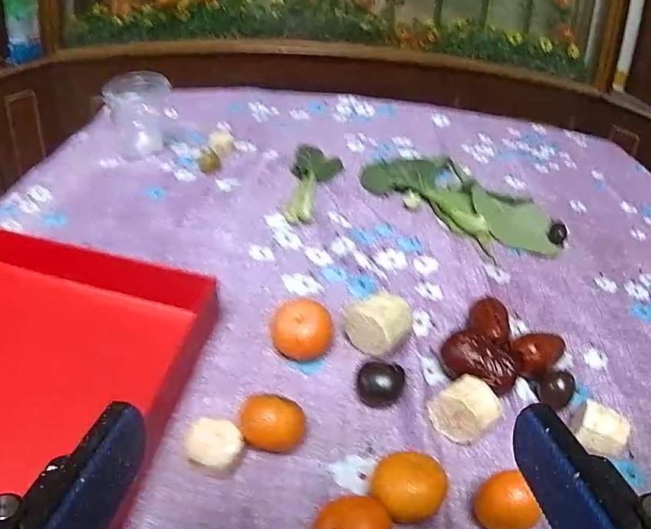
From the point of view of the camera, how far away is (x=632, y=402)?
25.8 cm

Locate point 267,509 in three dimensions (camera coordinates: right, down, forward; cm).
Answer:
(-2.8, 11.4, 19.7)

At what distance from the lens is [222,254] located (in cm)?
35.9

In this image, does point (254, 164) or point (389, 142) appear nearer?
point (254, 164)

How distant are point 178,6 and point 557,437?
4.736ft

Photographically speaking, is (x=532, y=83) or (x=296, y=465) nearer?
(x=296, y=465)

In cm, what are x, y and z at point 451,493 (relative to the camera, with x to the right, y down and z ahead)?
(6.3, 11.4, 20.8)

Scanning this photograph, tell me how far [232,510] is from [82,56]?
1.421 meters

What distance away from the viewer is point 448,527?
0.193 metres

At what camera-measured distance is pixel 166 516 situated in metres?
0.188

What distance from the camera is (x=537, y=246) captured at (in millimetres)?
408

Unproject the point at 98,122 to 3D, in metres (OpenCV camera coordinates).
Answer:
(-0.311, -0.196, 0.569)

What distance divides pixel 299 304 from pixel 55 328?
0.164 meters

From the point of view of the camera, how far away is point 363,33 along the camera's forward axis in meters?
1.267

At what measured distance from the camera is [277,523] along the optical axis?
192 millimetres

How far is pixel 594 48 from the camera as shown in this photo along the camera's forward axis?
1.251 m

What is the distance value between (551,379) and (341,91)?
121.1 cm

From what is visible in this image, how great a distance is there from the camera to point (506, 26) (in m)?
1.277

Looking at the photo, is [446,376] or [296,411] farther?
[446,376]

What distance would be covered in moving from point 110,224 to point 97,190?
0.076 meters

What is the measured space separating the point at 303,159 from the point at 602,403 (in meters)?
0.363

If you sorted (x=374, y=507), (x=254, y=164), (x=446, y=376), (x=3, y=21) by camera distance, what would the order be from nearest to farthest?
(x=374, y=507) < (x=446, y=376) < (x=254, y=164) < (x=3, y=21)

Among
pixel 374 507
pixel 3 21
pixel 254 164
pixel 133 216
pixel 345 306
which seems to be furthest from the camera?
pixel 3 21
